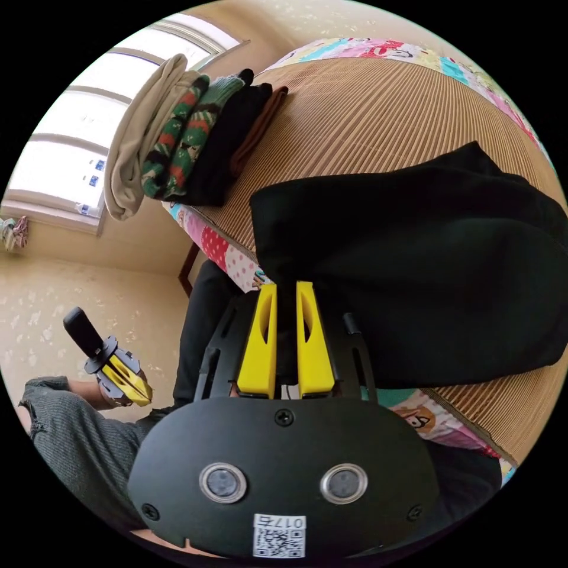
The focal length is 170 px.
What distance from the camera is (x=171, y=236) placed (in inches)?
48.01

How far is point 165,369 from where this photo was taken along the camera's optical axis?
0.663m

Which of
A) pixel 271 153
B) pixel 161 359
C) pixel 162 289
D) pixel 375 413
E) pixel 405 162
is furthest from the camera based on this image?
pixel 162 289

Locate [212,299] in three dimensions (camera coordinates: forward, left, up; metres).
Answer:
(0.314, 0.146, -0.019)

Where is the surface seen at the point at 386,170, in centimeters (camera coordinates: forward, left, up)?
(16.1, -13.3, 15.8)

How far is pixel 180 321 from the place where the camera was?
1.011m

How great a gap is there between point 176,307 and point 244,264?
1.148m

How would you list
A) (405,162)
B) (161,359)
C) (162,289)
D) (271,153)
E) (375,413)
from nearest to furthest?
(375,413) < (405,162) < (271,153) < (161,359) < (162,289)

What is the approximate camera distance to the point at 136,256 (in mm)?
1065

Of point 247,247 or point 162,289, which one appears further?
point 162,289

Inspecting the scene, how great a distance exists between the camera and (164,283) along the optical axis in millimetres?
1249

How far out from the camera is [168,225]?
1.142m

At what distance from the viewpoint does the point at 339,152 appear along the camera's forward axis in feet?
0.646

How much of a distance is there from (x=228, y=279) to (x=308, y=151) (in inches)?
10.99

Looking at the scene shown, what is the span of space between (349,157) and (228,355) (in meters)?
0.281

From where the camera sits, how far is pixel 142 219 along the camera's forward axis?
942 millimetres

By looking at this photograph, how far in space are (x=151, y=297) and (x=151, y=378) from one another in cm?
67.4

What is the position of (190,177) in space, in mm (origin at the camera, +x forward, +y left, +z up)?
(244, 181, 215)

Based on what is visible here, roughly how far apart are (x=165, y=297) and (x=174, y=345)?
19.57 inches

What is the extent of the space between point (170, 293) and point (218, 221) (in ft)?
3.973

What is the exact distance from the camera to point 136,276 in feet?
3.523

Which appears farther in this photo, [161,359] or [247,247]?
[161,359]

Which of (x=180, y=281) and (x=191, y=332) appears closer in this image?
(x=191, y=332)
